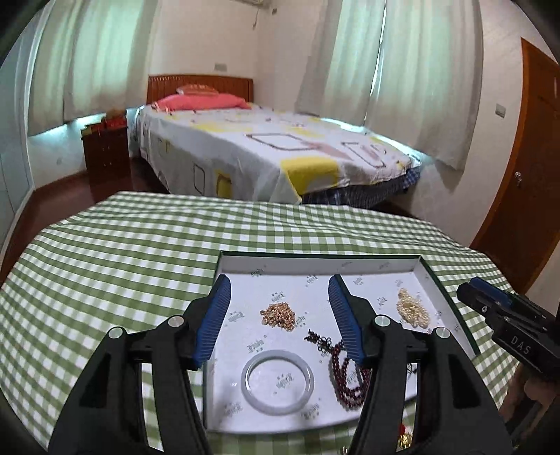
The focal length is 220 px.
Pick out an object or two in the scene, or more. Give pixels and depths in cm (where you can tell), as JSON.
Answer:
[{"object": "shallow white tray", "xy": [429, 277], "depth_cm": 29.0}, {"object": "pearl strand", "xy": [413, 310]}, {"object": "pale bangle", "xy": [277, 382]}, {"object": "desk", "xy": [123, 252], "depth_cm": 27.1}]

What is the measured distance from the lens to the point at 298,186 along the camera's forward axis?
1.710ft

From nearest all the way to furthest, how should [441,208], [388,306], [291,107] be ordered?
[388,306], [441,208], [291,107]

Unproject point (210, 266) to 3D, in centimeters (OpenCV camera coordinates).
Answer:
(-9.8, 5.8, 28.8)

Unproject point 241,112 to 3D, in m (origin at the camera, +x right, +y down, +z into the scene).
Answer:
(-0.319, -0.932, 1.579)

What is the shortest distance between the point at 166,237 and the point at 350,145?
95.2 cm

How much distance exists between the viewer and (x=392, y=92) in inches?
50.23

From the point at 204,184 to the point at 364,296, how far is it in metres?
0.658

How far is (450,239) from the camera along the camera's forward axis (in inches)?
20.58

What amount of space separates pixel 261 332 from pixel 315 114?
2051 mm

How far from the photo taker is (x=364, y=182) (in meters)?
0.784

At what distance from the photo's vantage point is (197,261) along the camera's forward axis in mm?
291

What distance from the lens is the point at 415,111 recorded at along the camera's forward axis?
119.9cm

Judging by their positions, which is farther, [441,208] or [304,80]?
[304,80]

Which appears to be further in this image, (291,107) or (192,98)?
(291,107)

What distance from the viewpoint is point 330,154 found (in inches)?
26.58

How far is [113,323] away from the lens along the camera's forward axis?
17.5 centimetres

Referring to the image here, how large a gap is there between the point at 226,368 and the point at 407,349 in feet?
0.582
